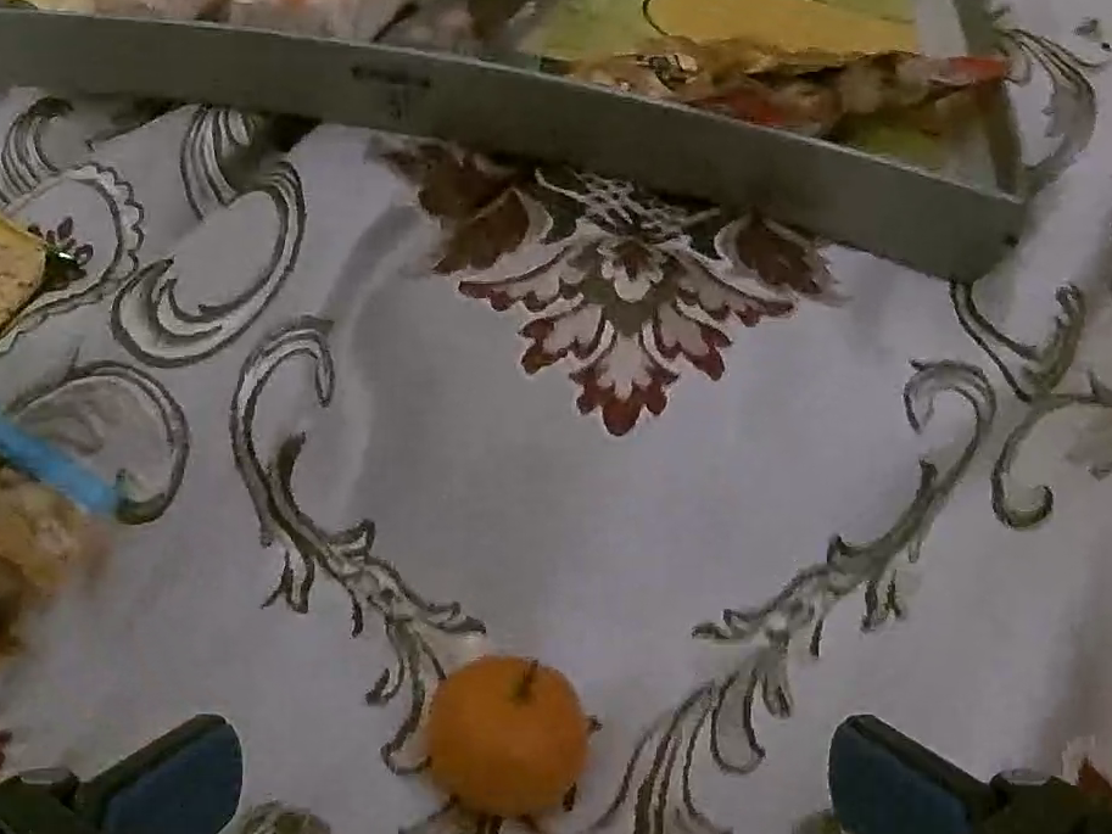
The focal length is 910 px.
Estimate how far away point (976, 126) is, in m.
0.26
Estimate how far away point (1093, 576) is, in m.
0.21
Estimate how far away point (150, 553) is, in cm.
22.3
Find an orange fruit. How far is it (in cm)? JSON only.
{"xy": [507, 734], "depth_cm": 19.1}
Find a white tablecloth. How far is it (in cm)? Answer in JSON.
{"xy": [647, 519], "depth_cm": 22.9}
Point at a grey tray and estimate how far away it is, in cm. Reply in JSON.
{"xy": [525, 123], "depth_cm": 24.1}
